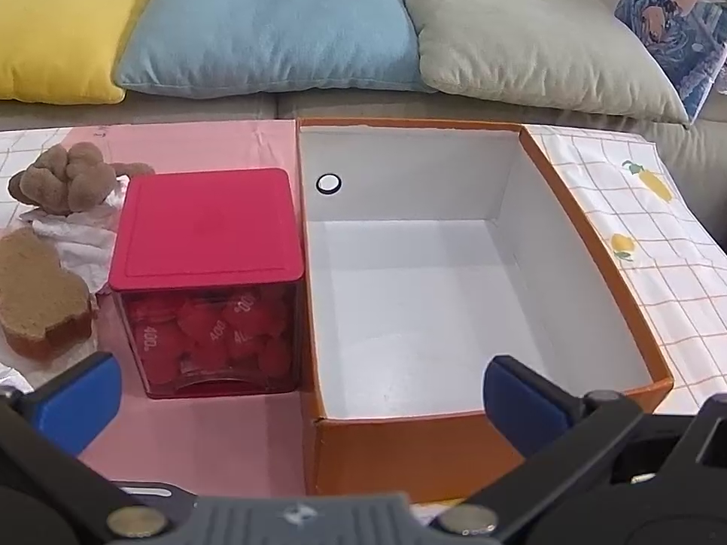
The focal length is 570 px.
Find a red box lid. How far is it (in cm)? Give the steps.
Location: (214, 229)
Opposite edges: (117, 234), (297, 224)
Size in pixels = √((297 - 117)² + (234 - 224)²) = 180 px
Actual size ≈ 12.2 cm
Depth = focal length × actual size / size in pixels = 570 × 12.2 / 180 = 38.6 cm
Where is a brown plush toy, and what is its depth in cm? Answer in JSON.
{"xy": [64, 181], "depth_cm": 45.4}
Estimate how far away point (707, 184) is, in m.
0.859
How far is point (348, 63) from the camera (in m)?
0.755
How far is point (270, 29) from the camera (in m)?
0.750
